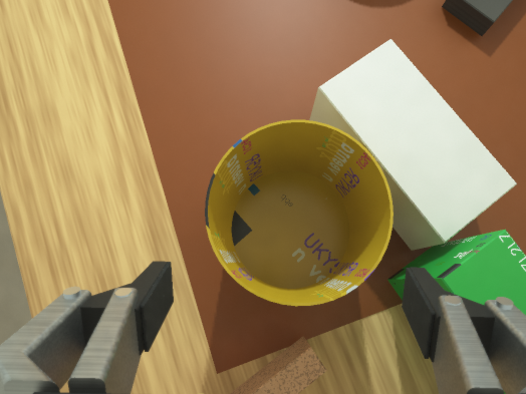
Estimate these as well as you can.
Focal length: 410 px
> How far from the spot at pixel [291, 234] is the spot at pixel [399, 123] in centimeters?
10.7 centimetres.
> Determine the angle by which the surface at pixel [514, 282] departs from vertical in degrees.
90°.
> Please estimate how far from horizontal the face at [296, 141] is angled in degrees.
86°.
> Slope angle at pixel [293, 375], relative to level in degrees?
0°.
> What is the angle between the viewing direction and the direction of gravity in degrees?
12°.
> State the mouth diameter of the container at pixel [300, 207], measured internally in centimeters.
9.8 centimetres.
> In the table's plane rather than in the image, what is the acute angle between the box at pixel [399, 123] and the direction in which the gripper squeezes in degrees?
52°.
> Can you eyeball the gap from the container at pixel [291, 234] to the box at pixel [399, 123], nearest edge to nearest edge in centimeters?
1.4 centimetres.
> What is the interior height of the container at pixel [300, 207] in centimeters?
8.2 centimetres.
